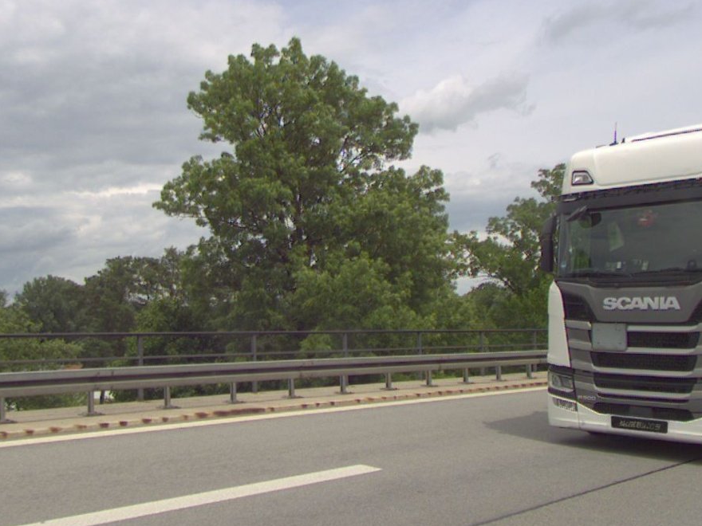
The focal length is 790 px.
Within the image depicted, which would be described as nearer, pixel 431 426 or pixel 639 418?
pixel 639 418

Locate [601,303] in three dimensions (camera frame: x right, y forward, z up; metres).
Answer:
(2.91, 9.94, -0.48)

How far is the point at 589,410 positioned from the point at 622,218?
267cm

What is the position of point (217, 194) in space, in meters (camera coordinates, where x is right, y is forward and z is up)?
(-5.86, 34.18, 2.85)

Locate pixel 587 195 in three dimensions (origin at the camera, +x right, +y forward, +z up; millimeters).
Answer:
(2754, 10055, 752)

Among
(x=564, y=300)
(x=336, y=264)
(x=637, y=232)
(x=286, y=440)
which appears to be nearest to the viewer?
(x=286, y=440)

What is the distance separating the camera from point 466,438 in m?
9.61

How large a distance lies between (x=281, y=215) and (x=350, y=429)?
2604 centimetres

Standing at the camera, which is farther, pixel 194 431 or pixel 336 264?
pixel 336 264

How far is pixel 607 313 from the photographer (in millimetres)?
9733

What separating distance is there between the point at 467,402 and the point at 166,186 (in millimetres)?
28455

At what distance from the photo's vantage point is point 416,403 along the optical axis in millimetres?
13198

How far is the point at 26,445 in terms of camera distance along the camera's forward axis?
26.7 ft

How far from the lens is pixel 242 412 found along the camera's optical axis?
11439mm

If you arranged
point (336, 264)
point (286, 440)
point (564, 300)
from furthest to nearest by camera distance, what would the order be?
point (336, 264), point (564, 300), point (286, 440)

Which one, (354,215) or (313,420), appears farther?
(354,215)

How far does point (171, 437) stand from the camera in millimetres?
9094

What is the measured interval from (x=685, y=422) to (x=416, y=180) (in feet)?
99.5

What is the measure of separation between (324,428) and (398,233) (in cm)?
2395

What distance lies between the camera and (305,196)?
36.9 metres

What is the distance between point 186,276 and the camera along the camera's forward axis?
36.3 meters

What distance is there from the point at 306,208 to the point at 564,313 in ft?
80.8

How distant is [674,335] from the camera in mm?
9349
